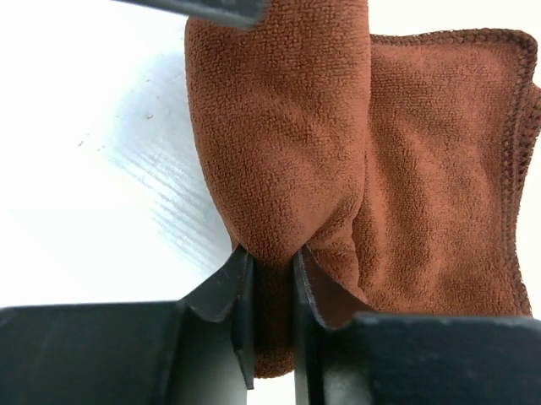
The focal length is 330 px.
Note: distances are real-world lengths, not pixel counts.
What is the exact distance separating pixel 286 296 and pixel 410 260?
0.07 meters

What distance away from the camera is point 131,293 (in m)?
0.17

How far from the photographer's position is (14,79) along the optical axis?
6.25 inches

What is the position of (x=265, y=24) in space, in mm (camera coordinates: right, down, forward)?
(-4, -62, 111)

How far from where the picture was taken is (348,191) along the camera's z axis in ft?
0.43

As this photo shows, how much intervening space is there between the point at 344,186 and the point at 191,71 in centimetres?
7.1

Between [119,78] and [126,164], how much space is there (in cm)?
4.1

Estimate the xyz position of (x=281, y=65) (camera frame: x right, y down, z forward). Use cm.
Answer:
(0.2, -4.9, 11.4)

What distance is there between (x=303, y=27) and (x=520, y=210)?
148 mm

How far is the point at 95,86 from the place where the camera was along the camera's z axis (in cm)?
16.0

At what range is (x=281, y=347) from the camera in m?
0.12

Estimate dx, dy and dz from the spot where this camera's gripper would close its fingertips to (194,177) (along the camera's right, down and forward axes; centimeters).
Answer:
(-4.0, -3.3, 1.8)

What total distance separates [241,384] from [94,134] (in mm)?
139

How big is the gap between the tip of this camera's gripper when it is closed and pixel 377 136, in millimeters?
71

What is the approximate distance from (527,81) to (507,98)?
0.01 meters

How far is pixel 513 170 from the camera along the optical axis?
158 mm

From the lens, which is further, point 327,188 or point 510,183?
point 510,183

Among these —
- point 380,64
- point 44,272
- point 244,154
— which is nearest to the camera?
point 244,154

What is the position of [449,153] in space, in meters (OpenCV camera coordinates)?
(0.082, -0.026, 0.158)

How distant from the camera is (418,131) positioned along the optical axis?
0.510 ft

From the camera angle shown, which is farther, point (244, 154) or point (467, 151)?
point (467, 151)

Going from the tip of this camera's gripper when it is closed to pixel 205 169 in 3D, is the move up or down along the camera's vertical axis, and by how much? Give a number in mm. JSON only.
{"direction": "up", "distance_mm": 32}

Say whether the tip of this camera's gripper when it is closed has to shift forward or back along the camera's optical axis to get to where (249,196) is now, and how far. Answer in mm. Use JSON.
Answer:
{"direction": "back", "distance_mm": 34}

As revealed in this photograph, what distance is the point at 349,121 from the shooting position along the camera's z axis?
12.4cm

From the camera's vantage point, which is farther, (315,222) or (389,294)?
(389,294)

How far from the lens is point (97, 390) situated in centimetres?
2.9

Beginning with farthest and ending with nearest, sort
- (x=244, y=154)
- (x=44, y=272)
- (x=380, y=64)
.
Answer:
(x=44, y=272) > (x=380, y=64) > (x=244, y=154)
